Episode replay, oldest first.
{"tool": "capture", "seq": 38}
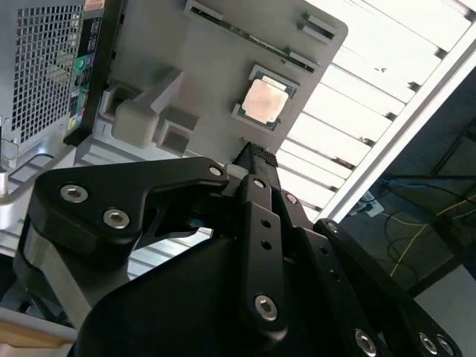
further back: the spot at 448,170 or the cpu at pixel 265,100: the spot at 448,170
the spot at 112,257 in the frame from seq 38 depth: 0.07 m
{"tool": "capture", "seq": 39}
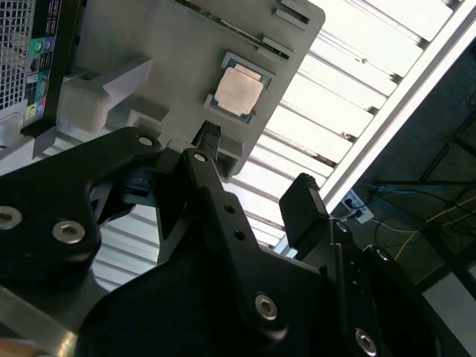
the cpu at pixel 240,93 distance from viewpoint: 0.31 m
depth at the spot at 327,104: 0.34 m
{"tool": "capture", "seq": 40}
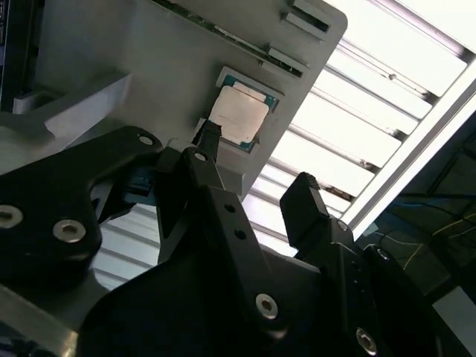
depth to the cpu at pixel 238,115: 0.25 m
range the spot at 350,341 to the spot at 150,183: 0.08 m
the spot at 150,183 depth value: 0.11 m
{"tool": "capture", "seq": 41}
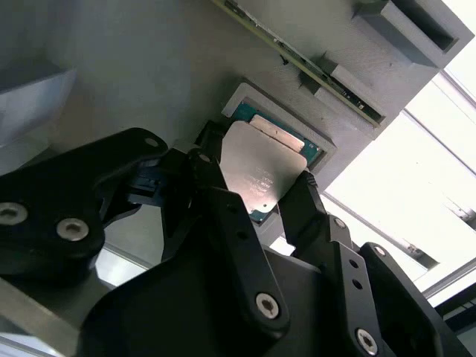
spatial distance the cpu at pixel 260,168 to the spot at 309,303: 0.08 m
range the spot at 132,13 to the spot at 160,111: 0.04 m
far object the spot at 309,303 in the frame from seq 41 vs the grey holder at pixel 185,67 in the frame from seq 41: the grey holder at pixel 185,67 in the frame from seq 41
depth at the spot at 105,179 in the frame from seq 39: 0.08 m
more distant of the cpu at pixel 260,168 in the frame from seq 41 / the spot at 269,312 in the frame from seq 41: the cpu at pixel 260,168 in the frame from seq 41
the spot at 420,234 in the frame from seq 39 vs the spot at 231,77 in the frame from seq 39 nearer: the spot at 231,77 in the frame from seq 39
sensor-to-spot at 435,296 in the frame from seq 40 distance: 1.57 m
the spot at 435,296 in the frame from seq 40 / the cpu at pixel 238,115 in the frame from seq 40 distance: 1.84 m
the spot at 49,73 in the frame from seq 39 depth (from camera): 0.31 m
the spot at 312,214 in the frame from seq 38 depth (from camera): 0.44 m
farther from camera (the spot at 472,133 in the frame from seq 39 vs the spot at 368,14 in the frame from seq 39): the spot at 472,133 in the frame from seq 39
